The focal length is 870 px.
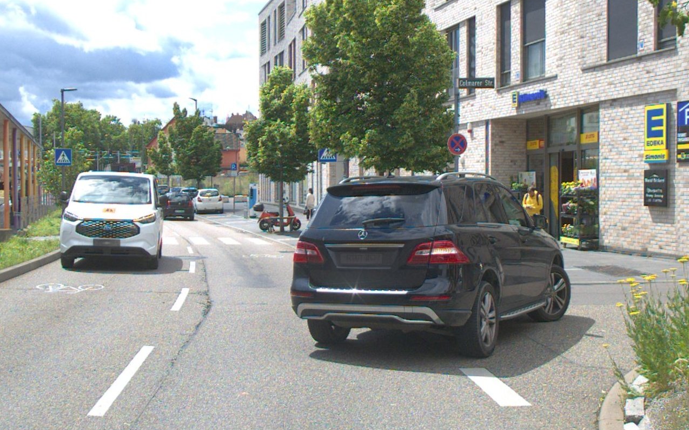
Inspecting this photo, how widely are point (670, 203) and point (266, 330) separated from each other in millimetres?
12513

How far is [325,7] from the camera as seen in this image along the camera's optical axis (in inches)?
795

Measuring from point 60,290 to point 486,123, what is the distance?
1800cm

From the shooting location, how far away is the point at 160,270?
1780 centimetres

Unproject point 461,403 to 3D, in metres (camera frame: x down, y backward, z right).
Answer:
(1.35, -6.62, 0.88)

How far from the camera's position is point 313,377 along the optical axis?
24.8 feet

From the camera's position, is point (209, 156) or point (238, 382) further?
point (209, 156)

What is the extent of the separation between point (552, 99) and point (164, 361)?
1850 centimetres

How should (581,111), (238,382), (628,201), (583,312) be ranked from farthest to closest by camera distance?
(581,111), (628,201), (583,312), (238,382)

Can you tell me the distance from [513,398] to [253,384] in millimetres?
2122

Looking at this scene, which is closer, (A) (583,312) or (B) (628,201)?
(A) (583,312)

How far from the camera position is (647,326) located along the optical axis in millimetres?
6625

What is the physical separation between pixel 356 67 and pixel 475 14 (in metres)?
12.1

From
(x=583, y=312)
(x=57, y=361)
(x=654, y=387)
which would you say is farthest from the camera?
(x=583, y=312)

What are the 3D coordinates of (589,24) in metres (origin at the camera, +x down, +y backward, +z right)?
(-4.68, -22.70, 6.31)

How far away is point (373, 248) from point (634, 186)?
47.6 feet

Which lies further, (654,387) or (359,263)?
(359,263)

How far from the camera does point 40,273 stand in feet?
53.9

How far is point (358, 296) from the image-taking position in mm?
8126

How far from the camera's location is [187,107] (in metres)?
59.8

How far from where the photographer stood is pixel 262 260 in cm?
2121

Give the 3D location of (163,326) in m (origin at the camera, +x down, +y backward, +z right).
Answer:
(1.28, -10.52, -2.20)

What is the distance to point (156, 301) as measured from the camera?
1286 centimetres
